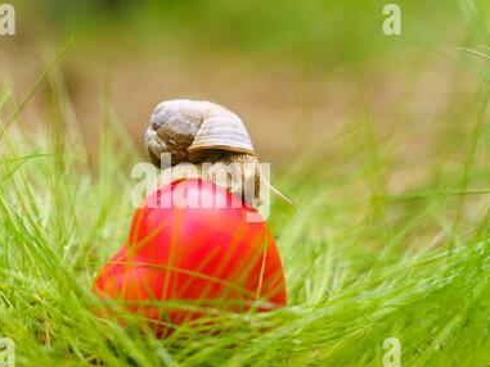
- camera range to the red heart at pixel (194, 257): 40.0 cm
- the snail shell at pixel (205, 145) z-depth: 41.4 cm
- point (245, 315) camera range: 39.7 cm
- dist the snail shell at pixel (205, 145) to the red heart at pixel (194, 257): 4.1 cm
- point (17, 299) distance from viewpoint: 41.9 cm
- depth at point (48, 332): 41.4 cm
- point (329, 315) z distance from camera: 41.1 cm
